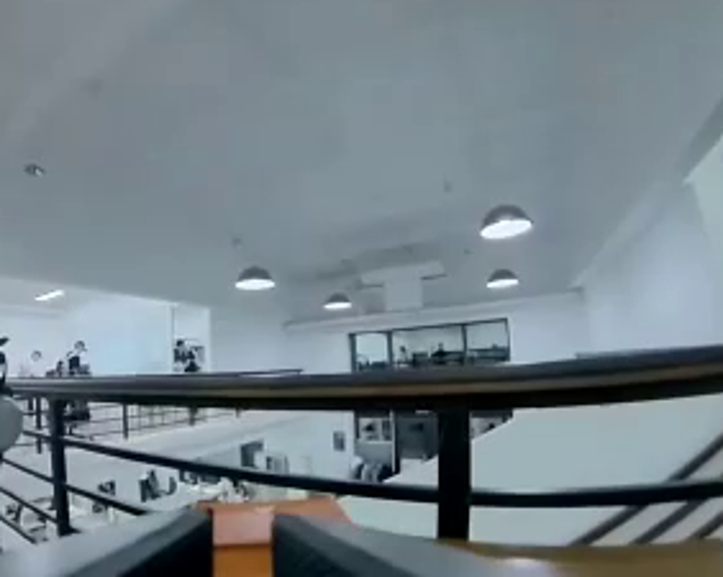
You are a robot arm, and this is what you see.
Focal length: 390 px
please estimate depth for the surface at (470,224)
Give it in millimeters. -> That's 5073 millimeters.
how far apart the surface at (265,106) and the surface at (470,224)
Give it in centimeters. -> They're about 306.2 centimeters apart.
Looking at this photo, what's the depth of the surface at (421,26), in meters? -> It's roughly 2.533 meters from the lens.
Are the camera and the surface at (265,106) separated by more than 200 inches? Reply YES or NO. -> NO.
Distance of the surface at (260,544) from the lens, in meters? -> 0.417 meters or so.
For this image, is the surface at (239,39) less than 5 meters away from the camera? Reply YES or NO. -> YES.
